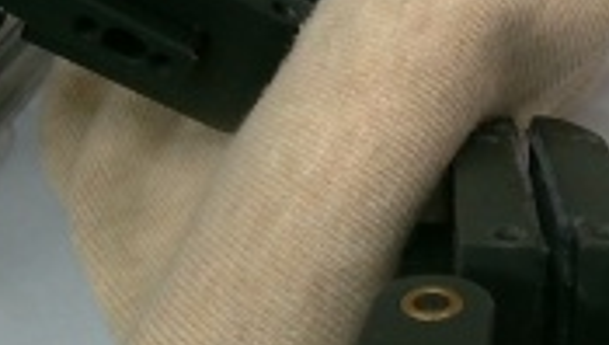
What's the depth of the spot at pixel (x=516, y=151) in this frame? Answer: 8.7 centimeters.
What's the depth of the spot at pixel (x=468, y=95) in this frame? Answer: 8.4 centimeters.
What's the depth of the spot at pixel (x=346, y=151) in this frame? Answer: 8.2 centimeters.
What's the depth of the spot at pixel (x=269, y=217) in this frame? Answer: 8.2 centimeters.
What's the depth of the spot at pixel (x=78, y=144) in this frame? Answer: 14.8 centimeters.
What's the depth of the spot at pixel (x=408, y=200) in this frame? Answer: 8.3 centimeters.
